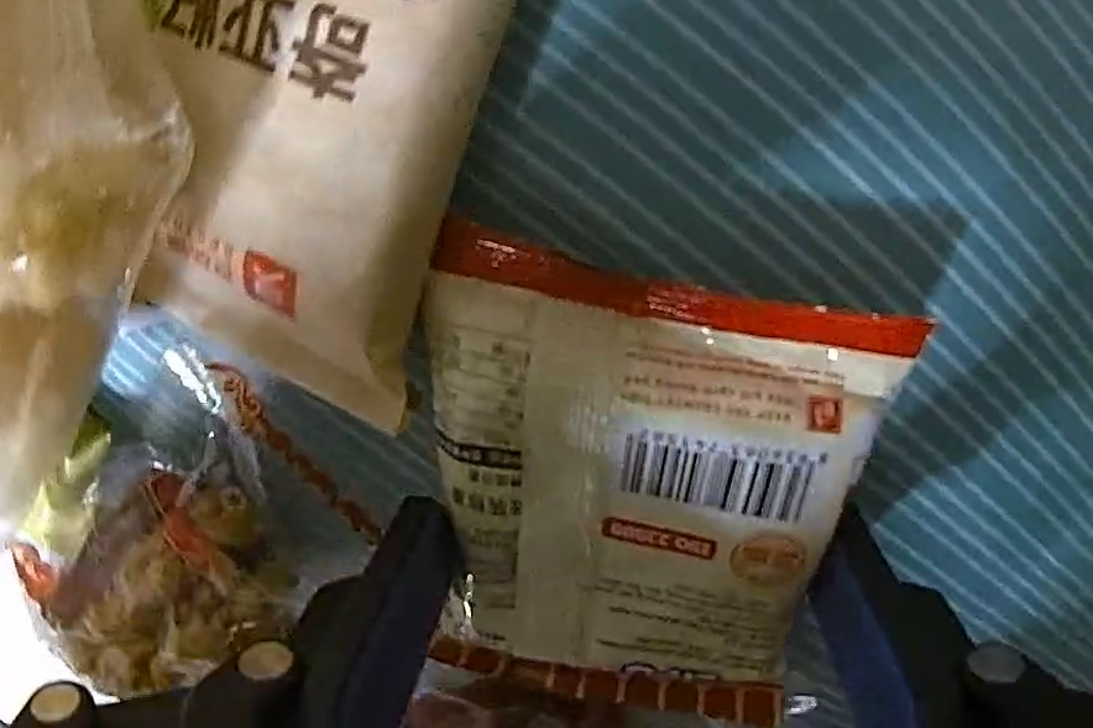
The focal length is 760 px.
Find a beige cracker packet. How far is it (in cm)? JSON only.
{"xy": [649, 455], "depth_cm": 10.0}
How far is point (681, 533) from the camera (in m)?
0.105
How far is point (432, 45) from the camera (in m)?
0.086
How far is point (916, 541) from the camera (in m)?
0.126
